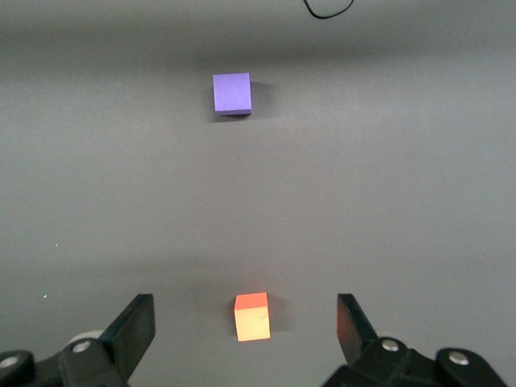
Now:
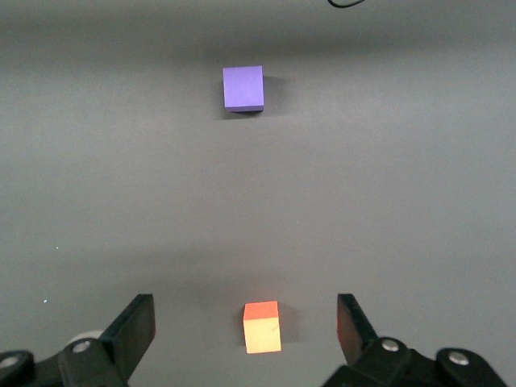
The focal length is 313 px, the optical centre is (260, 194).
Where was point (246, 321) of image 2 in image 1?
[237, 311]
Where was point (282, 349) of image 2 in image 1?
[271, 336]
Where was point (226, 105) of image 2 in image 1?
[217, 109]
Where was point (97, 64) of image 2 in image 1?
[94, 71]
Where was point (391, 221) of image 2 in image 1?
[371, 216]
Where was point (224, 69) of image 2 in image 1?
[214, 76]
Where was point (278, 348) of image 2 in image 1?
[267, 336]
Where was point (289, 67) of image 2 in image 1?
[275, 73]
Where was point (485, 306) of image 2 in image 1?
[459, 294]
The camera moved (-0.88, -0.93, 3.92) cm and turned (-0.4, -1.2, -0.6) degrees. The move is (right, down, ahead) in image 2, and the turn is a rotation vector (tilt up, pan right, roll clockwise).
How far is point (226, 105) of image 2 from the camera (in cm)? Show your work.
Match in image 1: (217, 109)
Lens distortion: small
Without the rotation = (217, 109) rotated by (0.4, 1.2, 0.6) degrees = (224, 106)
Disparity in x = 224 - 226 = -2 px, too small to triangulate
Depth ~ 49.5 cm
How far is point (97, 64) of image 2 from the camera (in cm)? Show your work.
Match in image 1: (94, 71)
Lens distortion: small
Without the rotation = (94, 71) rotated by (0.4, 1.2, 0.6) degrees = (103, 68)
Disparity in x = 103 - 97 = 6 px, too small to triangulate
Depth ~ 54.1 cm
